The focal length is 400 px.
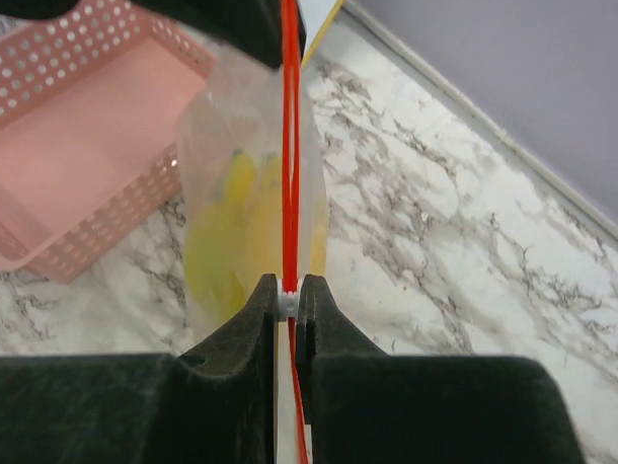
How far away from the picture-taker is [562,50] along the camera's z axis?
41.1cm

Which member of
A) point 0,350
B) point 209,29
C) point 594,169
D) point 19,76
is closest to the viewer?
point 209,29

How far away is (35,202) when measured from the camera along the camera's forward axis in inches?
15.92

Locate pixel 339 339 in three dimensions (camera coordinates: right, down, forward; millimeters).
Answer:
(7, 23, 84)

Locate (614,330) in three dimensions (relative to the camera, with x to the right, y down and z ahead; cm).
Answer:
(32.5, 10.5, 41.7)

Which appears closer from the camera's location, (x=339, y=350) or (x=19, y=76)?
(x=339, y=350)

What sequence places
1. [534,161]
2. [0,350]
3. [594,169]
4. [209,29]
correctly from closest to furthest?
1. [209,29]
2. [0,350]
3. [594,169]
4. [534,161]

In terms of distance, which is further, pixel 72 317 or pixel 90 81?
pixel 90 81

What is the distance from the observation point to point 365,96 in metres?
0.507

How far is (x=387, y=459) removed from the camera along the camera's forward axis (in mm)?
29

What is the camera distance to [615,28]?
0.367 metres

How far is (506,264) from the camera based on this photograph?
434 mm

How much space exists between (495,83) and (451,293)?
0.274 metres

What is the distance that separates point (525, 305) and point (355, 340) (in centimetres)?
40.4

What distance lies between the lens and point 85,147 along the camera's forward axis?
43.5cm

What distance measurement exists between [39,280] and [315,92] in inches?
14.42

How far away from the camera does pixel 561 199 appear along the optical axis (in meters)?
0.479

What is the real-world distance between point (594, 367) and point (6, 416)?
1.637ft

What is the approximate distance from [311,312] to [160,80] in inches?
18.39

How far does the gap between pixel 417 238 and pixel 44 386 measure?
0.427 meters

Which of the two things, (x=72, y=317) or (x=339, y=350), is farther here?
(x=72, y=317)

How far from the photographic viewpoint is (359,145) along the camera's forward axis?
476mm

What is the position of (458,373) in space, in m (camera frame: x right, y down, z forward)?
(0.012, 0.012, 0.033)
